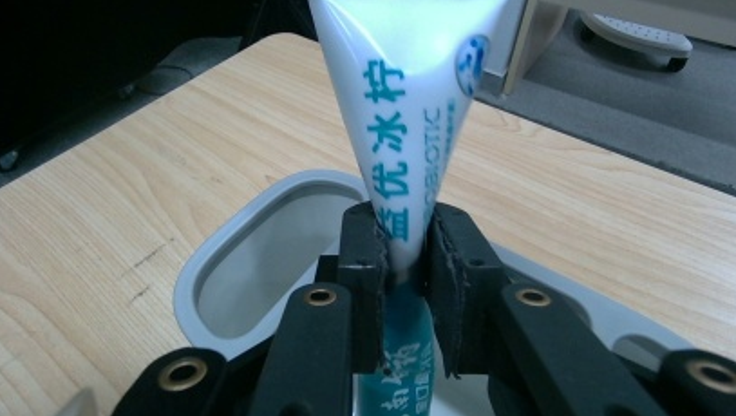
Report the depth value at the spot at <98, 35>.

45.7 inches

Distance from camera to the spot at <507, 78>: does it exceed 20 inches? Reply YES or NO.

YES

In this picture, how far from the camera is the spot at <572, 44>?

62.6 inches

